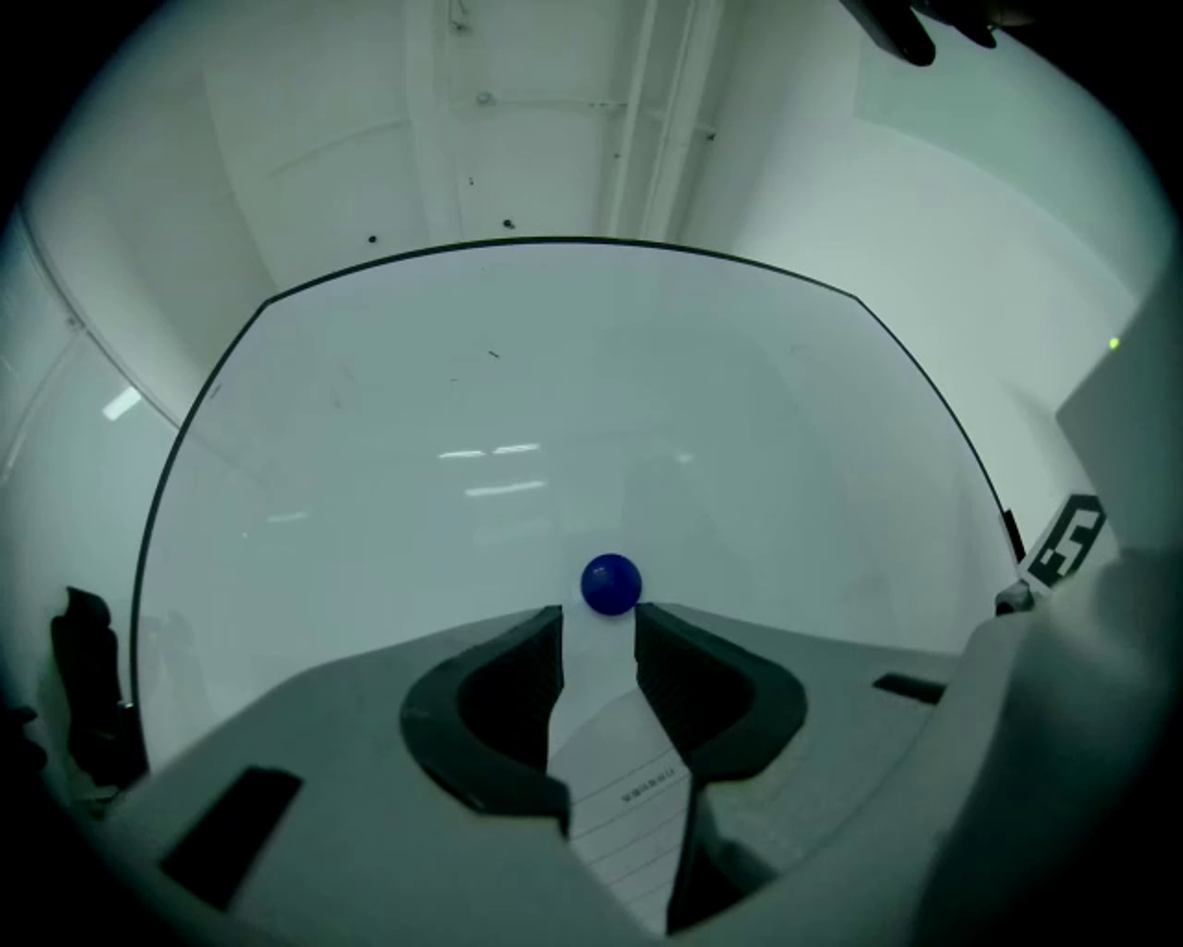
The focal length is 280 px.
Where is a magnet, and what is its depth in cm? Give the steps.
Location: (610, 583)
Opposite edges: (610, 553), (610, 614)
Apparent span = 614 - 553 = 61 px
Physical span: about 2.8 cm
Distance from the camera = focal length * physical span / apparent span = 280 * 2.8 / 61 = 12.9 cm
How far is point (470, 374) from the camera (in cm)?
18.9
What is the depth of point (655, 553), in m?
0.14
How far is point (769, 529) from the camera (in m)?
0.15
